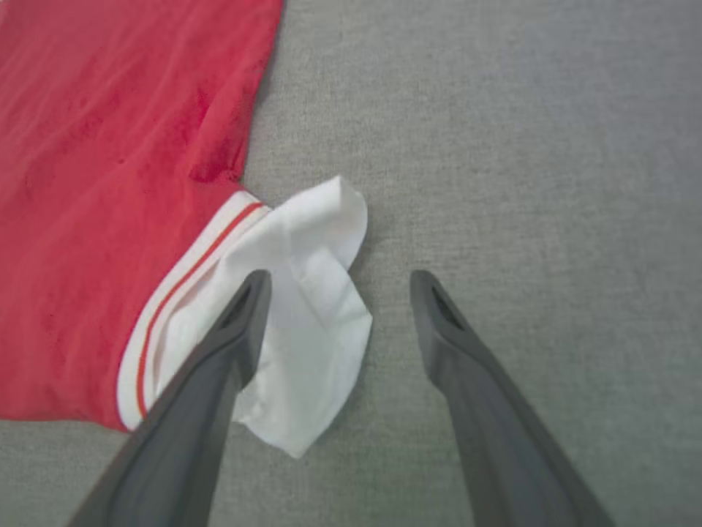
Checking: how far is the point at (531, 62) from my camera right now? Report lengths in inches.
Approximately 6.6 in
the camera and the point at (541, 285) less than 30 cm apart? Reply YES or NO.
YES
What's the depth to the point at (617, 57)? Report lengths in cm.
Approximately 16.3 cm
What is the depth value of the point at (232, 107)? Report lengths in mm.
Approximately 177 mm
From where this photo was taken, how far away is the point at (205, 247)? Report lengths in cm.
Approximately 15.0 cm
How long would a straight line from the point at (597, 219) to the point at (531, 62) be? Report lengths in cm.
Approximately 8.4 cm
